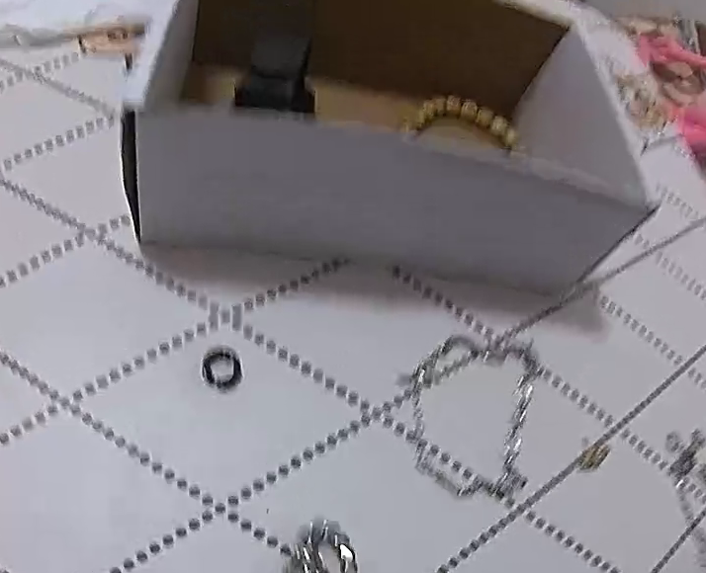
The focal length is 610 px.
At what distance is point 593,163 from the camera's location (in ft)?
0.842

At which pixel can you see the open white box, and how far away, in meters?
(377,210), 0.218 meters

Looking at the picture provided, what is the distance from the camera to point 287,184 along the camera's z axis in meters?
0.203

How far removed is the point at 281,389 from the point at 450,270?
9.0 centimetres

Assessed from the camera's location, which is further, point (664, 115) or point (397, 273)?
point (664, 115)

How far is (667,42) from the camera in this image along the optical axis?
2.827 feet

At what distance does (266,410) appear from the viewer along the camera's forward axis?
0.205 meters

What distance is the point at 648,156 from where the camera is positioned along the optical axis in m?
0.355

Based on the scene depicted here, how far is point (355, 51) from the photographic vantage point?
11.24 inches

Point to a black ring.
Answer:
(220,368)

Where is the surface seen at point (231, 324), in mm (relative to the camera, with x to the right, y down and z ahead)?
(-44, 13, 219)

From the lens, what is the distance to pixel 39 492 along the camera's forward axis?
6.70 inches

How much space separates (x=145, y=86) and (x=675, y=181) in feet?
1.054

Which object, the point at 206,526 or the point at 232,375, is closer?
the point at 206,526

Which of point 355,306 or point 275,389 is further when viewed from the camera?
point 355,306

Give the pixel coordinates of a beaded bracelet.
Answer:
[466, 117]

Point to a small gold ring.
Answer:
(591, 457)

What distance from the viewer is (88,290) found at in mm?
212

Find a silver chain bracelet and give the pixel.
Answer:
(322,566)

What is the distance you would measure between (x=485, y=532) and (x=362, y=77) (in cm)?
22.2

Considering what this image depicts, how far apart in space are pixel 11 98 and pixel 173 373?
17.4 centimetres

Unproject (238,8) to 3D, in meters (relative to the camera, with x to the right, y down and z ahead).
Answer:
(-0.051, -0.134, 0.260)
